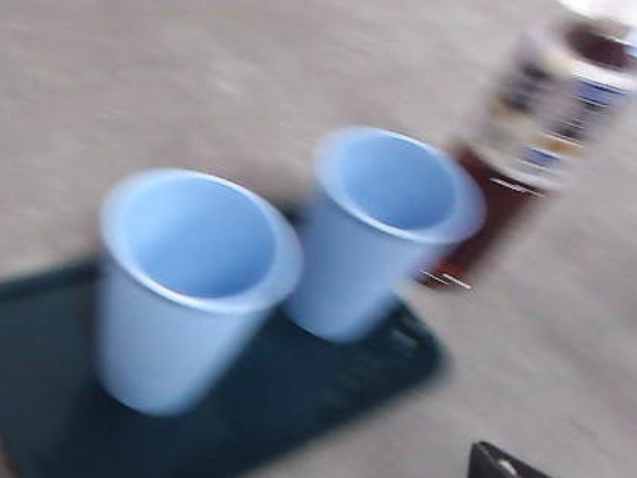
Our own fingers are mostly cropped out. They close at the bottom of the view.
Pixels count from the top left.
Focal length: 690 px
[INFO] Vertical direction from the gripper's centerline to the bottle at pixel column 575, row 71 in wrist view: Up
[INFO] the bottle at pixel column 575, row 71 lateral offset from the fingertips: Right 18 centimetres
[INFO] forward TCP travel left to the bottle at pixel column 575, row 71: 27 centimetres
